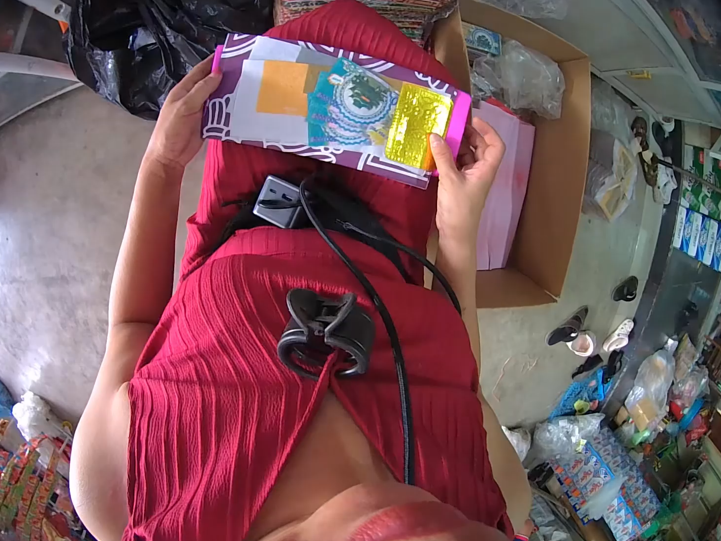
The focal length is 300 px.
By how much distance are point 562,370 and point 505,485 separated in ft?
5.095

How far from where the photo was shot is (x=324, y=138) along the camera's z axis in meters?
0.310

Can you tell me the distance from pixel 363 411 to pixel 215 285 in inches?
4.58

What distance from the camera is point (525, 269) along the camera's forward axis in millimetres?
828

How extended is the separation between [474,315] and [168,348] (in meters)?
0.338

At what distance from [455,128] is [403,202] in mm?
113

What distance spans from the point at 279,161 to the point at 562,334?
4.501 feet

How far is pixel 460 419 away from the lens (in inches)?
7.20

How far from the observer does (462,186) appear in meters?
0.305

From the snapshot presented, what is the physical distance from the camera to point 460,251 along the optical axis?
329 mm

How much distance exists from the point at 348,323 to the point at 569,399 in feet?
6.546

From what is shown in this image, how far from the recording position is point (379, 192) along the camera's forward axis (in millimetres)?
359

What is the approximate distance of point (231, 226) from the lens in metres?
0.328

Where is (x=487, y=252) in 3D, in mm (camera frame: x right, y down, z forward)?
(389, -56, 871)

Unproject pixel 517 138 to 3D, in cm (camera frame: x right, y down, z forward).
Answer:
(47.3, -39.6, 76.0)

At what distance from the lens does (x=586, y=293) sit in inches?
42.54

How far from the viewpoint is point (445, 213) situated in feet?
1.057

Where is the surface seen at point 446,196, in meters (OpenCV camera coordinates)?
(0.094, -0.081, 0.317)
